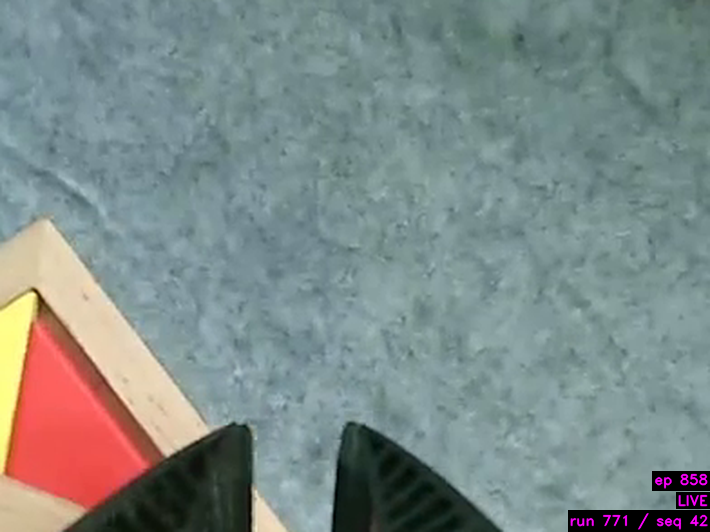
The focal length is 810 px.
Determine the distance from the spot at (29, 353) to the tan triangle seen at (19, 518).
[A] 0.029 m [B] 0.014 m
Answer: A
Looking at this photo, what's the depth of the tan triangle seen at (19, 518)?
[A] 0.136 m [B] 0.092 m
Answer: A
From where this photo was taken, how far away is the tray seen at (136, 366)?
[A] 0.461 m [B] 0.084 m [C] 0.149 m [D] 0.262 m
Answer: C
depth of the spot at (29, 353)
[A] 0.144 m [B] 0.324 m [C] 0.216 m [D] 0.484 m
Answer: A
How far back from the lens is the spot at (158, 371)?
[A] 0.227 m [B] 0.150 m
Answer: B
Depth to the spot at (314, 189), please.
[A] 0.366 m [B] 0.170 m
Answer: B
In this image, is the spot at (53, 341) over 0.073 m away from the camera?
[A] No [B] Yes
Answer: B
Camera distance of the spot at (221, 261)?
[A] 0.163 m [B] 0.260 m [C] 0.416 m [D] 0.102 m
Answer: A
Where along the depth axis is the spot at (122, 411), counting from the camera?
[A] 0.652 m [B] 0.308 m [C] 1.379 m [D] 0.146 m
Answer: D
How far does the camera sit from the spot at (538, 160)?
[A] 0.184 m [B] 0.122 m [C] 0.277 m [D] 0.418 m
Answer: A
